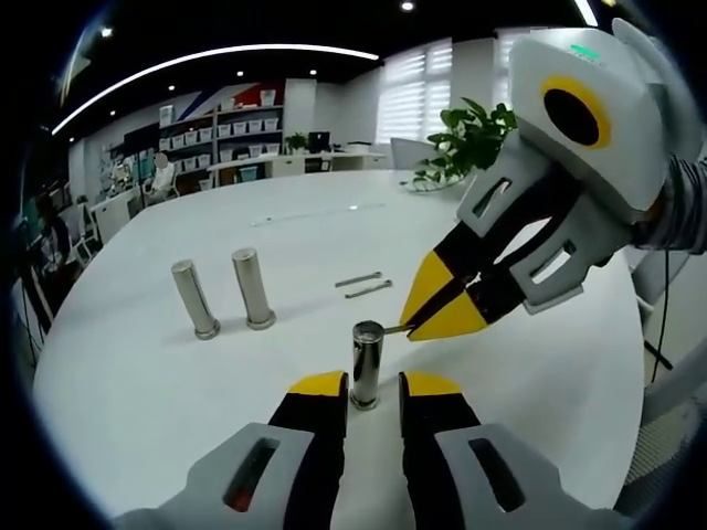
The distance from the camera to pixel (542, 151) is eight centimetres.
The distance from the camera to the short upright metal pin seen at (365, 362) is ten centimetres.
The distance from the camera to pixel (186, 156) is three hundred twenty-two centimetres.
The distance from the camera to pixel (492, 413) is twelve centimetres.
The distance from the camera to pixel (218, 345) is fifteen centimetres.
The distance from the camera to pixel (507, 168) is nine centimetres.
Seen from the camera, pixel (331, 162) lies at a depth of three hundred sixty-two centimetres.
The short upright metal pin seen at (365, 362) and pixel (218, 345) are thirteen centimetres apart.
